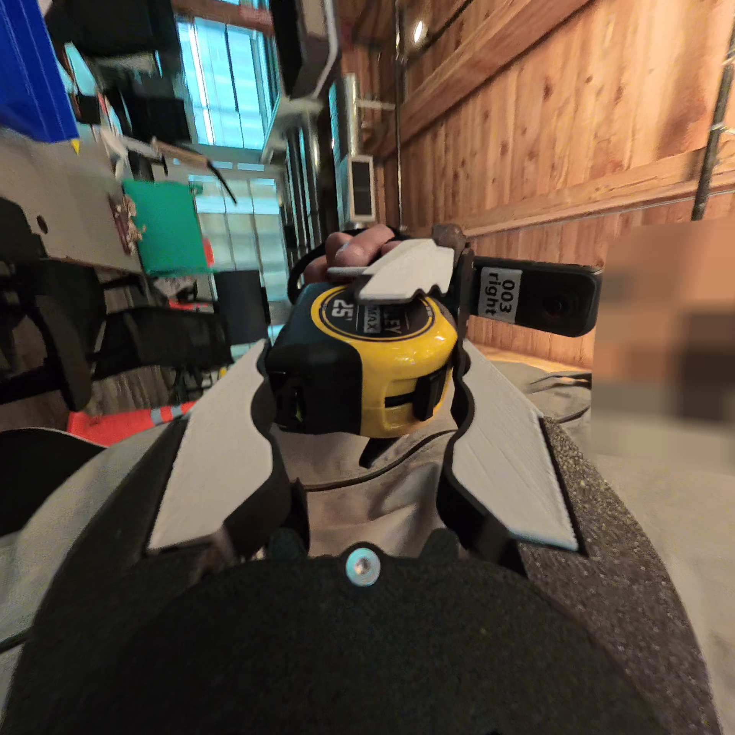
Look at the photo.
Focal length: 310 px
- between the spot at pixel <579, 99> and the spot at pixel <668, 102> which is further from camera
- the spot at pixel <579, 99>
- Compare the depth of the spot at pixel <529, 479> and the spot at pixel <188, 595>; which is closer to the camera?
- the spot at pixel <188, 595>
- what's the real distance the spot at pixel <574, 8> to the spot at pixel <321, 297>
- ~328 centimetres
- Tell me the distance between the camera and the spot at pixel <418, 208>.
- ~390 centimetres
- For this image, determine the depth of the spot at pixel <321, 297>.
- ~14 centimetres
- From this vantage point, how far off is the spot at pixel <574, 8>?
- ~202 centimetres
